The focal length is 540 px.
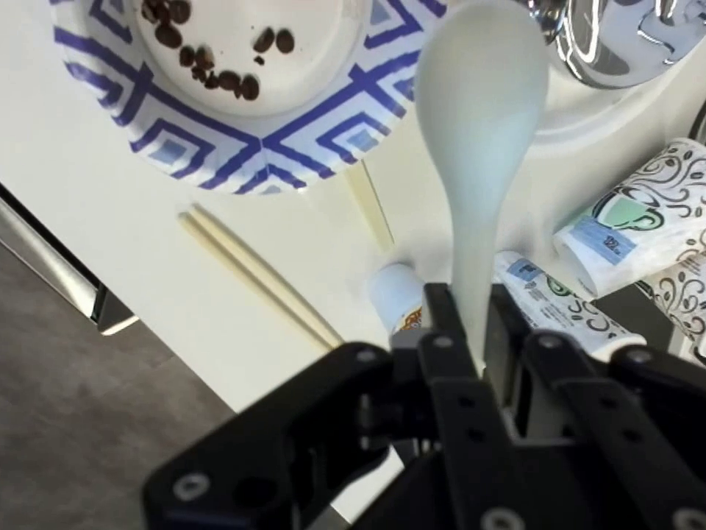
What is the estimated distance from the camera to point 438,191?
341 mm

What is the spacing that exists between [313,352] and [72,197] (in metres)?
0.19

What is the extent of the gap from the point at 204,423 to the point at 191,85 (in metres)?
1.65

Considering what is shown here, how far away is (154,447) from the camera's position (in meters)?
1.71

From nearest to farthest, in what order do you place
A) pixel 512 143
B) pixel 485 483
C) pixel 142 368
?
1. pixel 485 483
2. pixel 512 143
3. pixel 142 368

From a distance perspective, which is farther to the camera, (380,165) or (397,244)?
(397,244)

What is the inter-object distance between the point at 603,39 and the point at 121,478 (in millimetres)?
1874

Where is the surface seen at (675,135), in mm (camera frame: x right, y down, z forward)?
(249, -100, 410)

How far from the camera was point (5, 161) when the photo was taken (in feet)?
0.74

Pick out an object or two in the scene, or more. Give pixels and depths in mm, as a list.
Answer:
- white spoon (482, 96): 141 mm

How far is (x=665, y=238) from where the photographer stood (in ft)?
1.22

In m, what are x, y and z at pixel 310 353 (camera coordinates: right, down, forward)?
(-0.030, 0.063, 0.381)

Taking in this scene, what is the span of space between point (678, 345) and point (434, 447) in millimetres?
657

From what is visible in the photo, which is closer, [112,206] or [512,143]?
[512,143]

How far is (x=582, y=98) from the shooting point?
0.34 meters

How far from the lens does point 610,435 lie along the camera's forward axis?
88mm

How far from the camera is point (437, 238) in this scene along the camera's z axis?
1.200 ft

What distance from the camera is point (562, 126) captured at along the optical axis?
0.34 m
